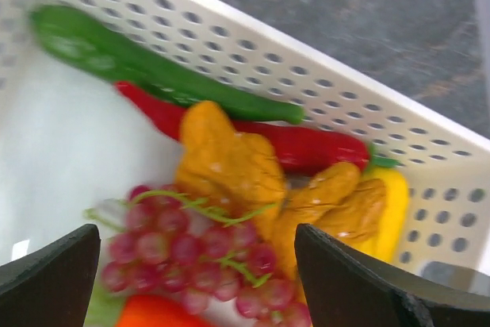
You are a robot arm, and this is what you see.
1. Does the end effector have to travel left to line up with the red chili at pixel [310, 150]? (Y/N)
N
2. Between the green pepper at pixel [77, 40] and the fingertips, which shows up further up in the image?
In the image, the green pepper at pixel [77, 40] appears further up.
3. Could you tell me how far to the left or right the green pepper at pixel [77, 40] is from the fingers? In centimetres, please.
6.8cm to the left.
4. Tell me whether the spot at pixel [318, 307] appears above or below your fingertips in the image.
The spot at pixel [318, 307] appears below the fingertips in the image.
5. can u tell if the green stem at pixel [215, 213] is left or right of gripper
Right, that's it.
